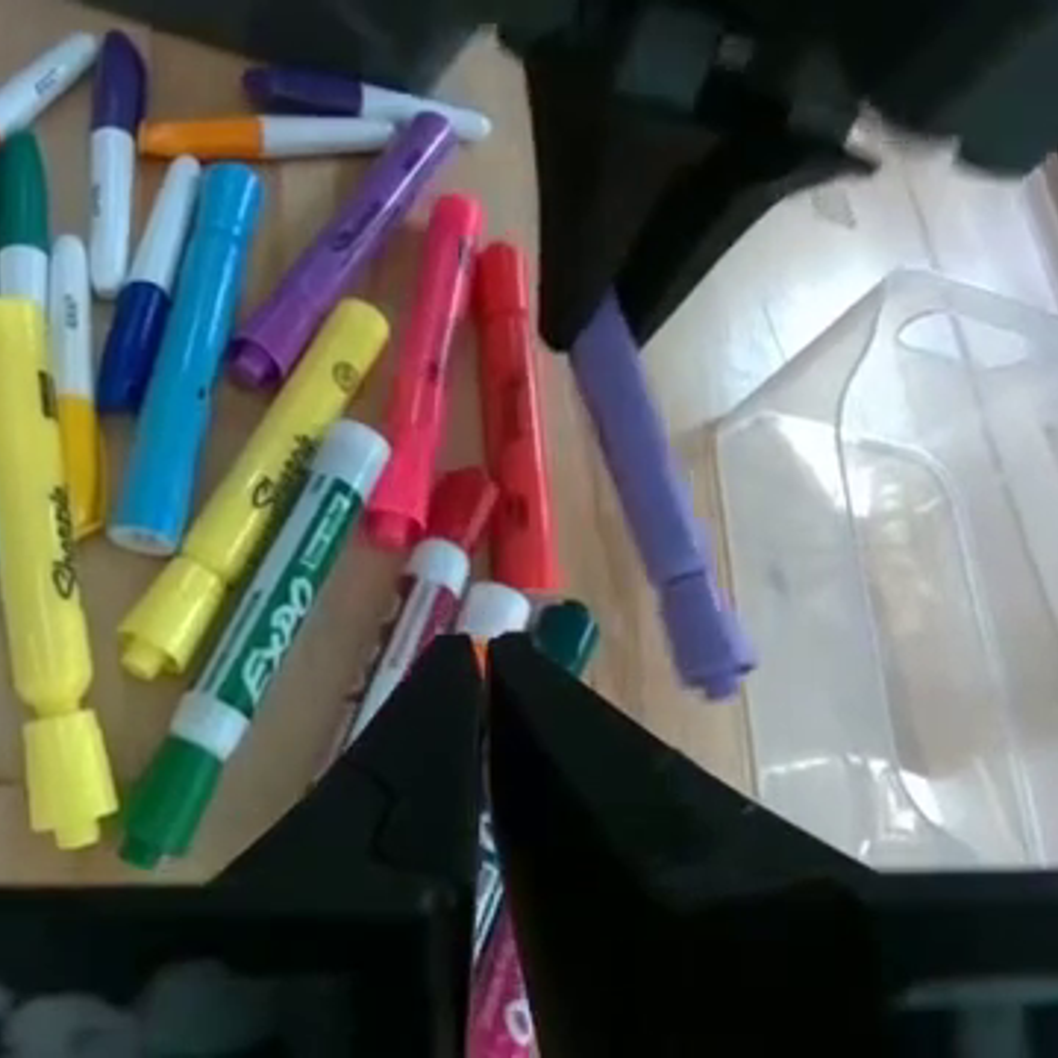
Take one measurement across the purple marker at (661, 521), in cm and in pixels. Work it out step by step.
Actual size: about 10.2 cm
Endpoints: (587, 321), (727, 698)
Apparent size = sqrt((727 - 587)^2 + (698 - 321)^2) = 402 px
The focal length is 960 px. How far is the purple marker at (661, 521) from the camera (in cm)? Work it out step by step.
Depth = focal length * actual size / apparent size = 960 * 10.2 / 402 = 24.4 cm
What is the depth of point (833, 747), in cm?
31.1
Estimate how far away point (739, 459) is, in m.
0.34
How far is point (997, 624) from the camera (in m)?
0.36
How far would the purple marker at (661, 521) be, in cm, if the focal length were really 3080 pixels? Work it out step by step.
Depth = focal length * actual size / apparent size = 3080 * 10.2 / 402 = 78.1 cm
